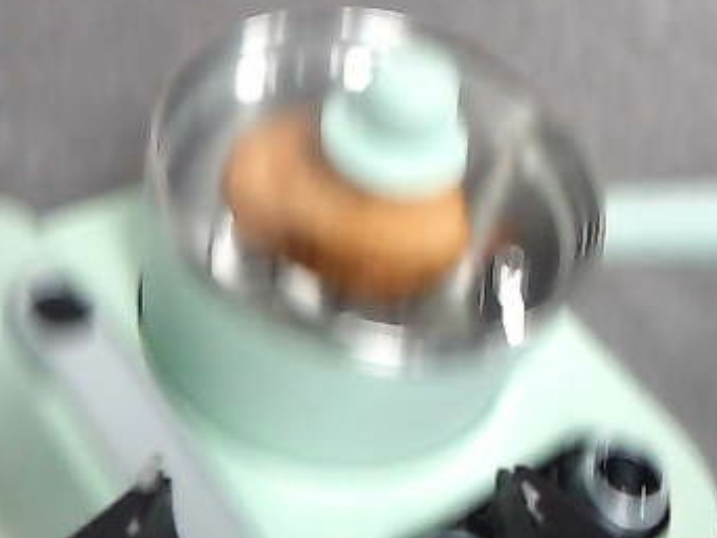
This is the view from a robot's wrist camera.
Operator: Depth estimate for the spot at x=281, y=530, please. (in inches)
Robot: ~12.9 in.
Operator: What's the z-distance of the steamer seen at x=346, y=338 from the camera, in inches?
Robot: ~10.9 in.
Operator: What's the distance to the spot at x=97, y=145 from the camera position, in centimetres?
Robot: ~49.8 cm.
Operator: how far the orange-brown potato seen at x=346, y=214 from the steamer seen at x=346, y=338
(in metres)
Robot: ~0.061 m.
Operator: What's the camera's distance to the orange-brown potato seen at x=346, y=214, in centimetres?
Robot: ~32.4 cm.
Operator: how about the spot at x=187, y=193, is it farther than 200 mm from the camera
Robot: Yes.
